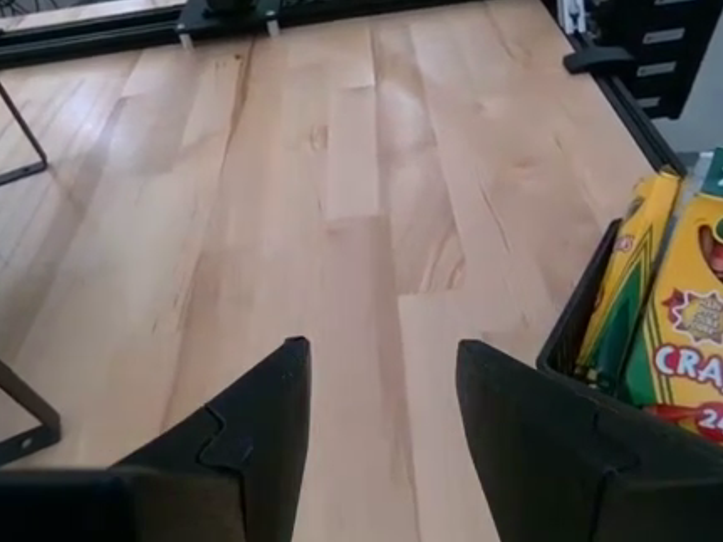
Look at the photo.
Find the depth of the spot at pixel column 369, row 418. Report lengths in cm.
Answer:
29.1 cm
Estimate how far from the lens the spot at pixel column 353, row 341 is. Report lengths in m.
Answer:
0.327 m
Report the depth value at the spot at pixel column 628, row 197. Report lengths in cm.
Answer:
38.6 cm
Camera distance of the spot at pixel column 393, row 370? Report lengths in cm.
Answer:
31.0 cm
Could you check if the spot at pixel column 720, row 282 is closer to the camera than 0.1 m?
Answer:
no
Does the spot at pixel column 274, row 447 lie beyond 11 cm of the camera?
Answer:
no
